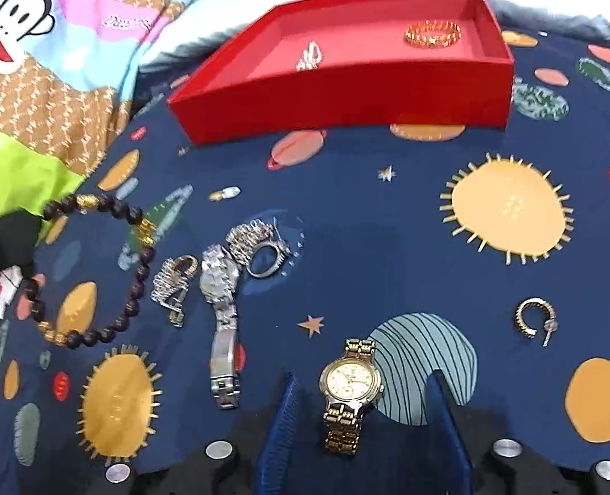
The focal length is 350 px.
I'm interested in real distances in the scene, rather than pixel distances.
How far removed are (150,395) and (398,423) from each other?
0.126 metres

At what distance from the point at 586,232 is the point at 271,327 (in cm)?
16.4

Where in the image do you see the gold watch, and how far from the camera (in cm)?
[350,390], 12.1 cm

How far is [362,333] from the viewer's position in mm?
145

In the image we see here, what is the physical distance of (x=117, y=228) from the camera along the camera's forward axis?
0.258m

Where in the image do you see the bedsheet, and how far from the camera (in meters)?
(502, 283), 0.137 meters

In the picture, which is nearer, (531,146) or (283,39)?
(531,146)

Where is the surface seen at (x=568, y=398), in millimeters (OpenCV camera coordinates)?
(101, 56, 99)

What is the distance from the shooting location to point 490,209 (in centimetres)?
16.0

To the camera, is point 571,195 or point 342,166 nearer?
point 571,195

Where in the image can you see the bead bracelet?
(93,277)

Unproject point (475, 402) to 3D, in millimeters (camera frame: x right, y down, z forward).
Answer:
(64, 58, 113)

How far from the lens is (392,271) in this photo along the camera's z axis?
0.517ft

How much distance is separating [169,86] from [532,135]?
459 millimetres

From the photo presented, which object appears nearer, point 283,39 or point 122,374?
point 122,374

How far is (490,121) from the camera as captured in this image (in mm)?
192

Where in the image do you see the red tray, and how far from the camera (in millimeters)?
[337,95], 214 millimeters

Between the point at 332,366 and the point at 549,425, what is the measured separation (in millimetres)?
90

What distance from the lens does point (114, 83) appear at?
0.450 m

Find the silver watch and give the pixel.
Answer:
(219, 306)

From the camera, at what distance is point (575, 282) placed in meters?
0.124

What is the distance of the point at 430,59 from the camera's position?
0.568ft
